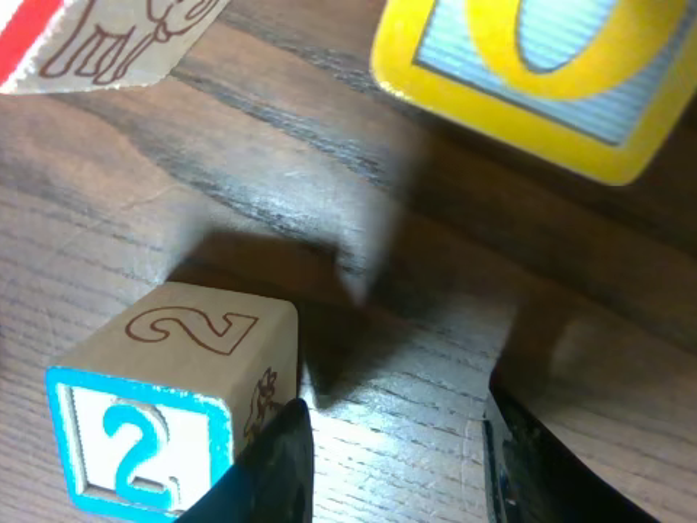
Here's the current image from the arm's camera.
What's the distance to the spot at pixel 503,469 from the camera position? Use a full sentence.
The distance from the camera to the spot at pixel 503,469 is 77 mm.

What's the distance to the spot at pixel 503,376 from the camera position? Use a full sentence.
The distance from the camera to the spot at pixel 503,376 is 91 mm.

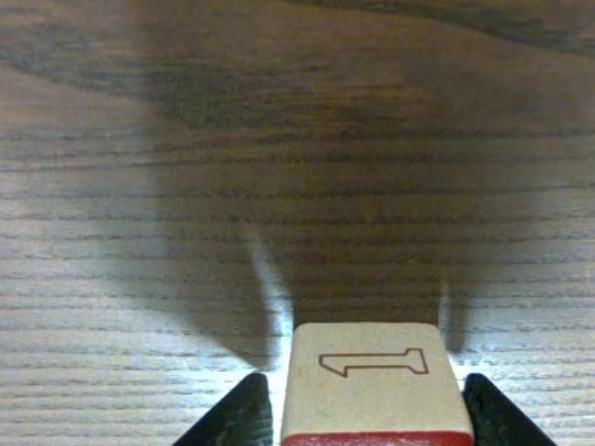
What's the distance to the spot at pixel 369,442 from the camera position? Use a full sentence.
The distance from the camera to the spot at pixel 369,442 is 74 mm.

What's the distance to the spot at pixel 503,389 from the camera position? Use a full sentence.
The distance from the camera to the spot at pixel 503,389 is 103 mm.

